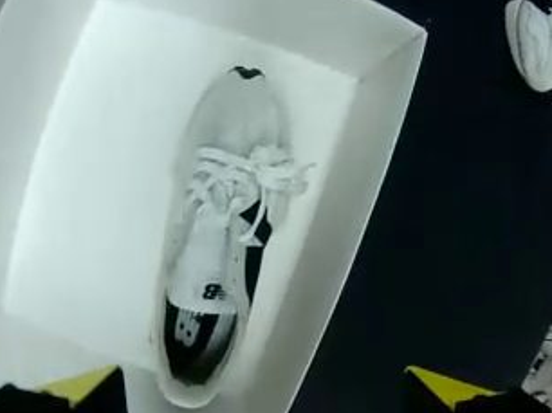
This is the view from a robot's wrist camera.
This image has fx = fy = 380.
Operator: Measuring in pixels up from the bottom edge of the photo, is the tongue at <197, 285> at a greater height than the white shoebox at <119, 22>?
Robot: no
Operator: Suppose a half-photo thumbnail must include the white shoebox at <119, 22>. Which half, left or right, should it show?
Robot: left
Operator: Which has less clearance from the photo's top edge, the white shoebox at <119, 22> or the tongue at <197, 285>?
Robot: the white shoebox
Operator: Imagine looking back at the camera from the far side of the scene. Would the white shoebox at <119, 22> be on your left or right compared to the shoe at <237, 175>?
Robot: right
